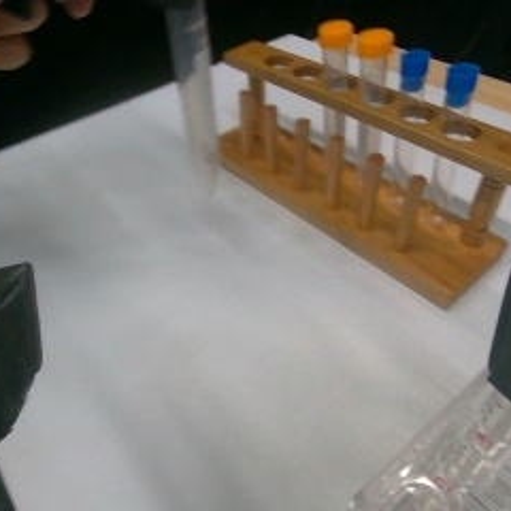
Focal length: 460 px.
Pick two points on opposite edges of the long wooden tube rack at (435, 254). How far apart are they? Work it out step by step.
Actual span ~ 19.5 cm
Edge pixels: (235, 129), (489, 224)
Span in the image = sqrt((489 - 235)**2 + (224 - 129)**2) = 271 px
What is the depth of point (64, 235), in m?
0.367
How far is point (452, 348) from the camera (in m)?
0.268
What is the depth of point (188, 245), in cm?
34.6
